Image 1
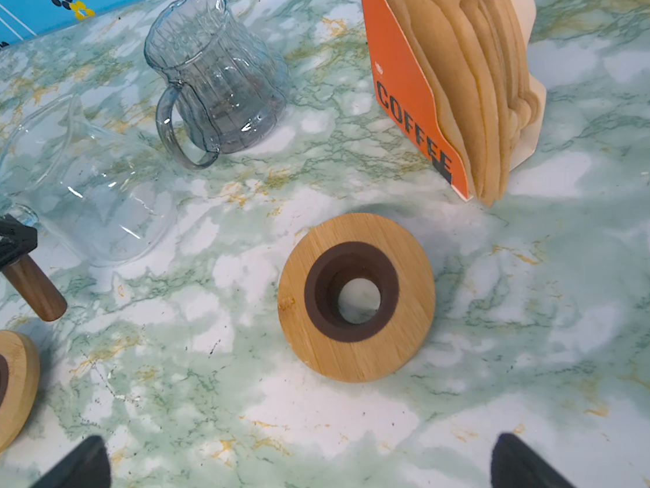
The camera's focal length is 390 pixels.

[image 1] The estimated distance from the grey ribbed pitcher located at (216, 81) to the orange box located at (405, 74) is 5.7 in.
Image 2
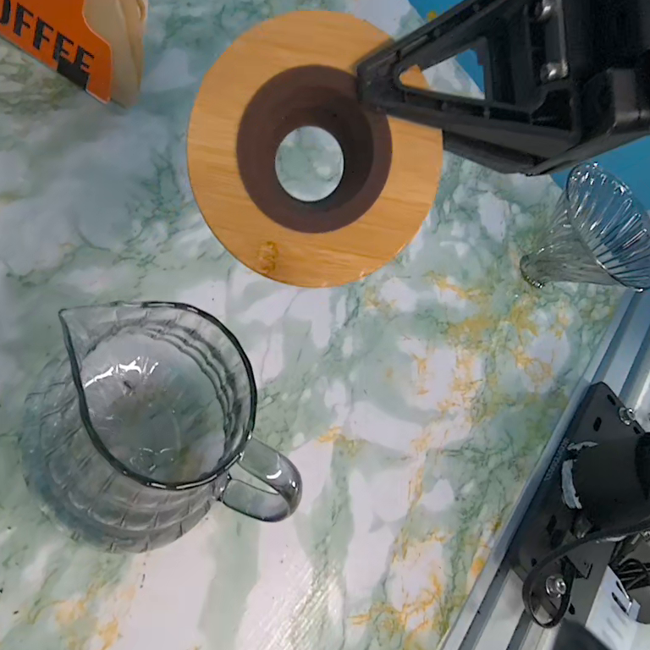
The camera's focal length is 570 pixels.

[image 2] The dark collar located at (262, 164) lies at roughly 9.1 in from the camera.
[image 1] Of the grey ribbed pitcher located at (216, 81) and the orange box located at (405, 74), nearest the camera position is the orange box.
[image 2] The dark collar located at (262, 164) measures 2.2 in across.
